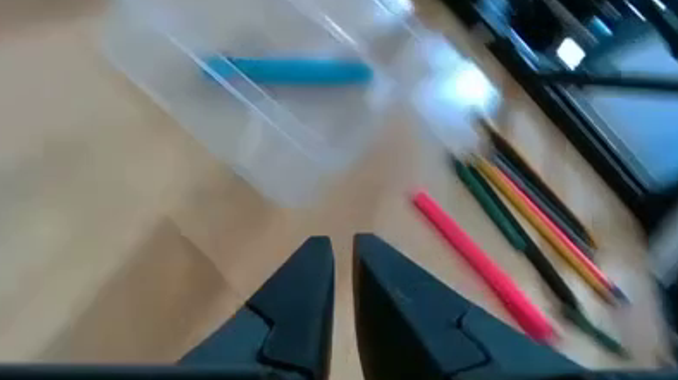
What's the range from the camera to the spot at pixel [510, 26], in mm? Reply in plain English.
I'd estimate 701 millimeters.
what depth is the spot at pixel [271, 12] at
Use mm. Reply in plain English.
The depth is 361 millimeters.
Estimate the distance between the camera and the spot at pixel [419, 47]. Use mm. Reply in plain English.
Depth: 524 millimeters.
